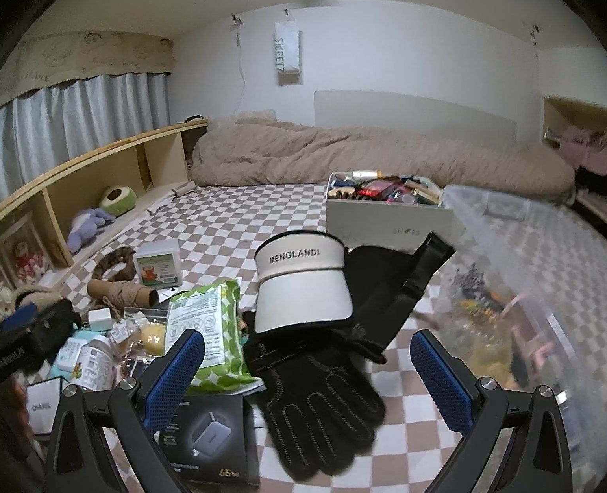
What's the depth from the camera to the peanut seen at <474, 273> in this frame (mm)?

I'd need a view that shows the peanut, and this one doesn't.

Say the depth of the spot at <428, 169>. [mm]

I'd say 811 millimetres.

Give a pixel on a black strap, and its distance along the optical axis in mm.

<421, 282>, 256 millimetres

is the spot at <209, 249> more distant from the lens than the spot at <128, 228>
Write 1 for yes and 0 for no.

0

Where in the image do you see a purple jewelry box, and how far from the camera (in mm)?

No purple jewelry box in view, so I can't say.

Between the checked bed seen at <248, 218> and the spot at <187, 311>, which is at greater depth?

The checked bed seen at <248, 218> sits farther back.

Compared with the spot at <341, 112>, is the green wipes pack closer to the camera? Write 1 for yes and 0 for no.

1

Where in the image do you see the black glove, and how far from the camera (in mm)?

<319, 408>, 212 millimetres

